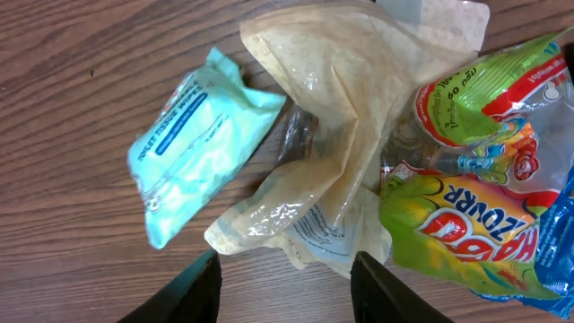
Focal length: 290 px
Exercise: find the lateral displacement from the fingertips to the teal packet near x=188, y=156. Left by 58 mm.
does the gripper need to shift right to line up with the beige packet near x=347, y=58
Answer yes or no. Yes.
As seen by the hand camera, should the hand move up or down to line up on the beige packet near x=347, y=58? Up.
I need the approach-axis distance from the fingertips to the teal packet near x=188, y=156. 87 mm.
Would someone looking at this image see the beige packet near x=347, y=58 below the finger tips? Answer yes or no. No.
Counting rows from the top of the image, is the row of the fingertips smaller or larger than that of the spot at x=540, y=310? Smaller.
